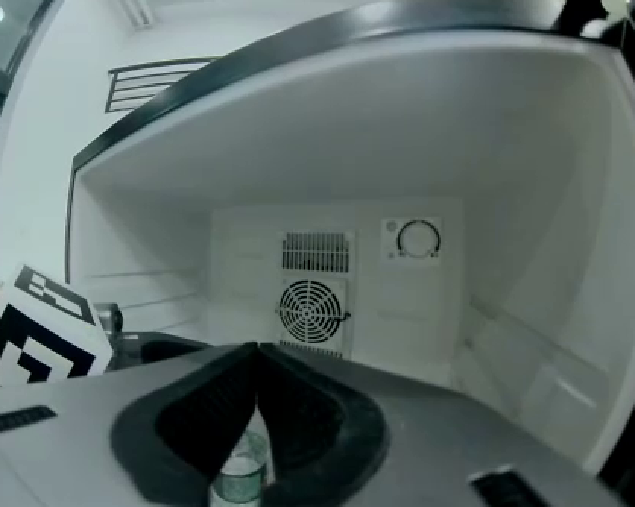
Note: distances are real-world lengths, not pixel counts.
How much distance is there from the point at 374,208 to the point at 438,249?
8.3 cm

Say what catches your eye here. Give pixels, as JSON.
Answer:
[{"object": "clear bottle", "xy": [240, 486]}]

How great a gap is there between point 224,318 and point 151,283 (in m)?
0.131

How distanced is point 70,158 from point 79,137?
33.6cm

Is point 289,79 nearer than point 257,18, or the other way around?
point 289,79

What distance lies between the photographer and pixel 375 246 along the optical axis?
0.267 m

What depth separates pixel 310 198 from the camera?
0.252 m

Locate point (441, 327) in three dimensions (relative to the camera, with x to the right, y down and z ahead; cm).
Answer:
(13.8, 8.1, 24.5)

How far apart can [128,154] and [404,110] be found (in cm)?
17.2

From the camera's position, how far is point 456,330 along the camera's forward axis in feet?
0.782

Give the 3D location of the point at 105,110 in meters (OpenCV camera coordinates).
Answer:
(-2.810, -1.975, 1.902)

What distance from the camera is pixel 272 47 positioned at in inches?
2.85

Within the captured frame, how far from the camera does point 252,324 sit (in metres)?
0.320

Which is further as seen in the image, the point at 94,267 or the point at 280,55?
the point at 94,267

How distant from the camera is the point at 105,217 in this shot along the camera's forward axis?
175 mm

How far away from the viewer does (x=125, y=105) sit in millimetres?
1991

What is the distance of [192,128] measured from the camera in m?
0.097

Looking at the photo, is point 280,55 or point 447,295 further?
point 447,295
